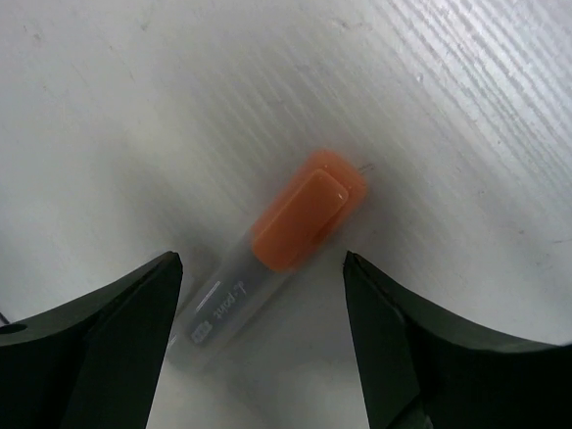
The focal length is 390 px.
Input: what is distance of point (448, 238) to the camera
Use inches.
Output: 5.4 in.
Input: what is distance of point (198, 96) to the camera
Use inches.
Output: 5.7 in.
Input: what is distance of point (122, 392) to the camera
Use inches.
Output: 3.7 in.
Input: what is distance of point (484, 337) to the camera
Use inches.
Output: 2.8 in.
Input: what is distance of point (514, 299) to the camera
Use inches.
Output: 5.5 in.
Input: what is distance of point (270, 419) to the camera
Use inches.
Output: 7.2 in.
